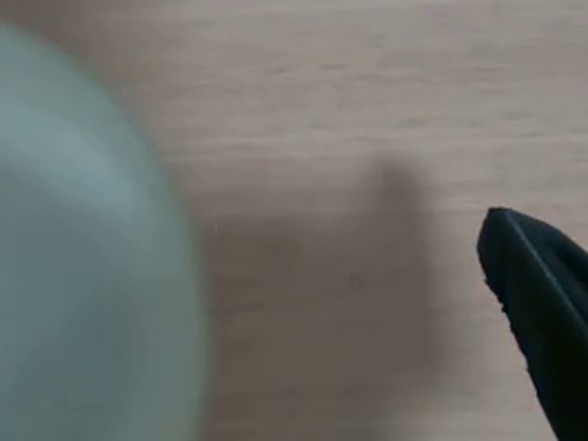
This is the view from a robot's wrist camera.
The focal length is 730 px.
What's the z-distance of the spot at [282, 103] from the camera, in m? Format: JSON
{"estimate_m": 0.187}

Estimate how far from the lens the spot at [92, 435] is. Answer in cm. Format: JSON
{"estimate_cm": 15.0}

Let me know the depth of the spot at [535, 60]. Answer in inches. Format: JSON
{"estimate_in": 7.7}

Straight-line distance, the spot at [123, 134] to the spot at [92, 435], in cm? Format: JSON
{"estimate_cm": 6.9}

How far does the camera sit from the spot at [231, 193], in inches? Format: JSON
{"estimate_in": 6.9}

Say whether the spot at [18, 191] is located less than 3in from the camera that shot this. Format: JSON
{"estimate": false}

